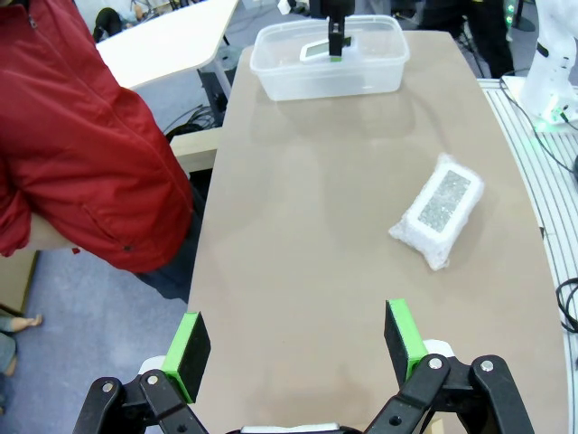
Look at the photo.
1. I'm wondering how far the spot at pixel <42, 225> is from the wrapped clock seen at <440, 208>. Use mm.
~678 mm
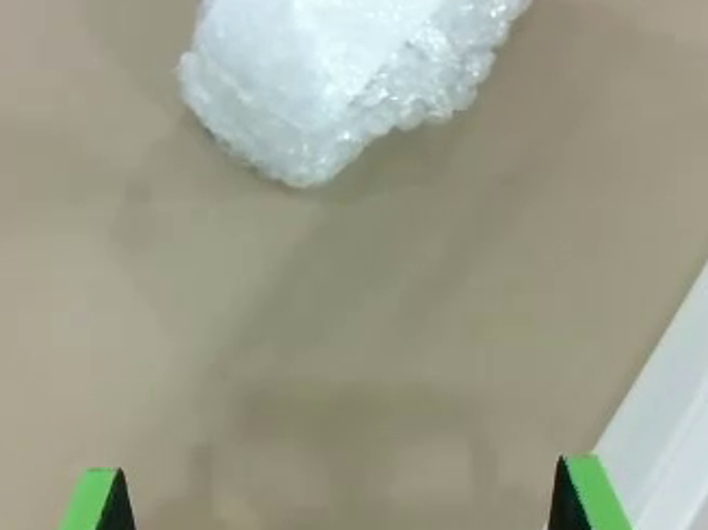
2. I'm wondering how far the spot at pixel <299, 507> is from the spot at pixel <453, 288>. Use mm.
~93 mm
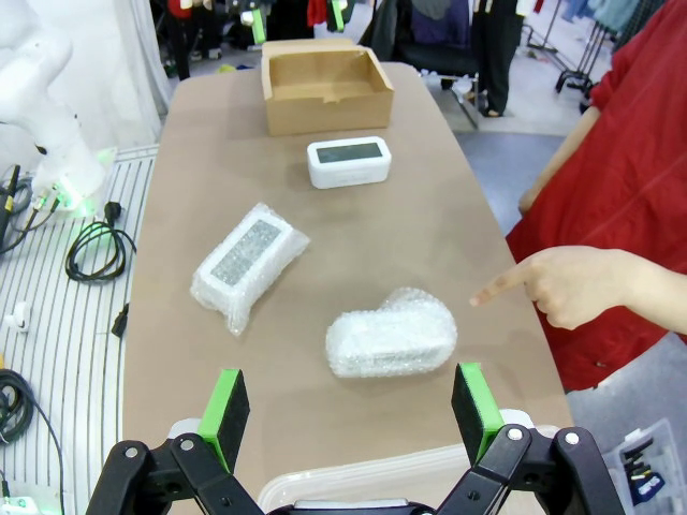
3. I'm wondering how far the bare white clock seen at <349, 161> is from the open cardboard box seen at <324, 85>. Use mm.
~316 mm
